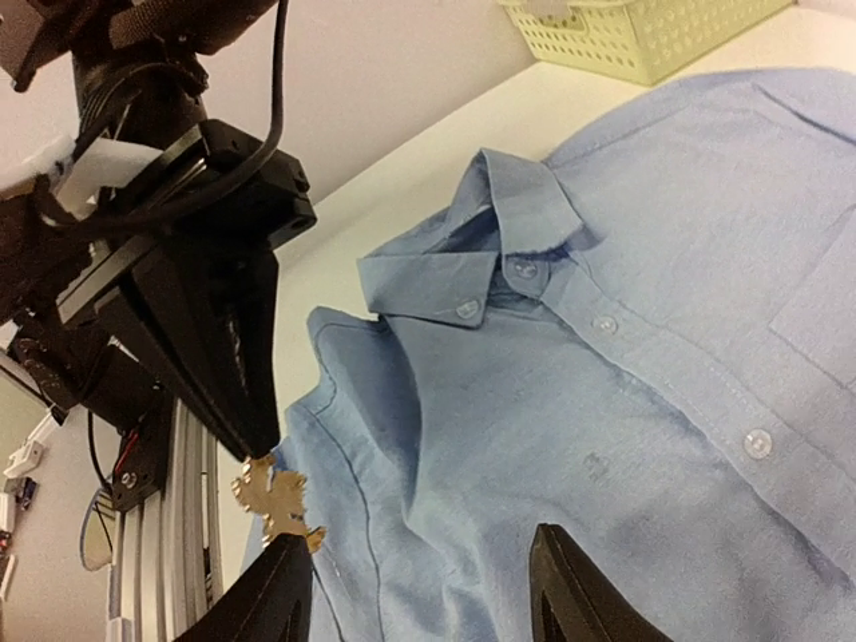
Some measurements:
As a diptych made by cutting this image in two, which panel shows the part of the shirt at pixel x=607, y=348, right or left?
Right.
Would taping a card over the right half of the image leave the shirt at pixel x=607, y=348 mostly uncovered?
No.
